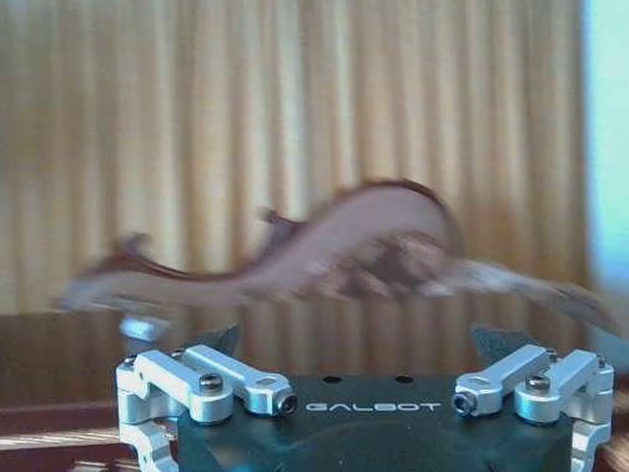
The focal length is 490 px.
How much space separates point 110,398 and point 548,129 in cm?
278.7

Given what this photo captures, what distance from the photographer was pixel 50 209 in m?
2.588

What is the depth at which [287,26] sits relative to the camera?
257.7 centimetres

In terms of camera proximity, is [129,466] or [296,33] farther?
[296,33]

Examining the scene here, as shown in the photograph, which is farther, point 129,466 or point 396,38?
point 396,38

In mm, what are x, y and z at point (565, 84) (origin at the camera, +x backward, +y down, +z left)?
(-2680, -863, -1430)

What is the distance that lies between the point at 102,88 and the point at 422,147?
5.683 feet

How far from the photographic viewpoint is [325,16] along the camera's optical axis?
8.532 ft

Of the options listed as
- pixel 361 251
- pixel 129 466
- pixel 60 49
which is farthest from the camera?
pixel 60 49

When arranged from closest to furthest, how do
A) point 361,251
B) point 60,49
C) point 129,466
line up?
point 129,466 → point 361,251 → point 60,49

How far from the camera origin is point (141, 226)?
2.599 metres

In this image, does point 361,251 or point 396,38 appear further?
point 396,38

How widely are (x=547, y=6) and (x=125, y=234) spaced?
2646mm

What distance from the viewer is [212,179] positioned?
8.601 ft

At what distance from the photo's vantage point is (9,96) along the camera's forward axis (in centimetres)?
253.7

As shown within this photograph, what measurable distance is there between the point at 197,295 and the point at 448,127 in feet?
5.318

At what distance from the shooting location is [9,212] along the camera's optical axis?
2571 mm

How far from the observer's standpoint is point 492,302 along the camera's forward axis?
0.850 m

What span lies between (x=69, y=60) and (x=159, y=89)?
1.574 ft

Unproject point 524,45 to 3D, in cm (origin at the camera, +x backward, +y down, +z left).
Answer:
(-266.0, -107.4, -118.5)

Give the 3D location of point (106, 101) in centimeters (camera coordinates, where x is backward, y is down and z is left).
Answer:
(-256.8, -70.6, 108.7)

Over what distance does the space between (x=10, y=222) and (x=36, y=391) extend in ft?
7.923

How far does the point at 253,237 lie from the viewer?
2.628 m
